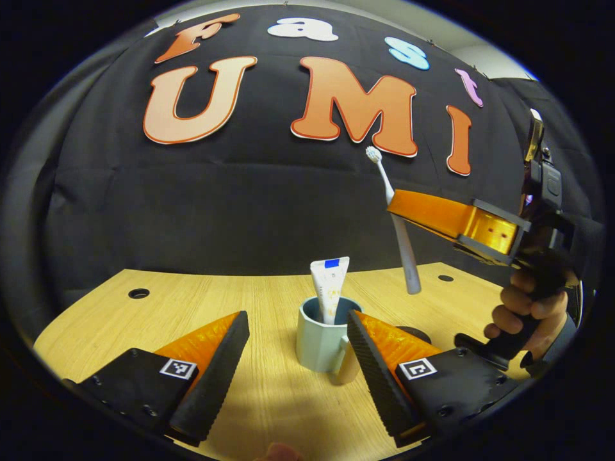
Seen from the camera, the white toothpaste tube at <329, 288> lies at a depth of 208 millimetres.
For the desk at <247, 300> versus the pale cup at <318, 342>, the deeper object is the desk.
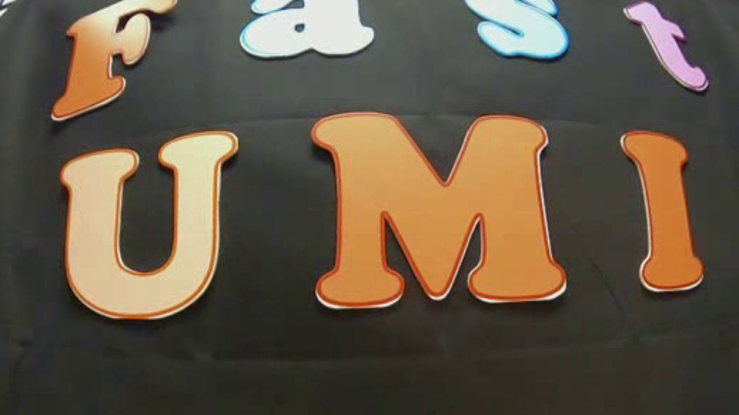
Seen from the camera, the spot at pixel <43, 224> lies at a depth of 702 millimetres.
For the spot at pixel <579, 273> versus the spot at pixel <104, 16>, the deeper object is the spot at pixel <104, 16>.
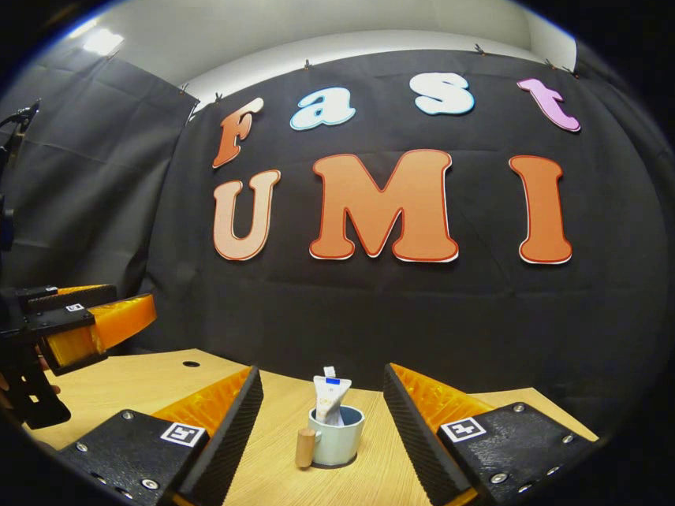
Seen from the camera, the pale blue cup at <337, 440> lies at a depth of 232 millimetres.
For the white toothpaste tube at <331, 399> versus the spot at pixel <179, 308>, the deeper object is the spot at pixel <179, 308>.
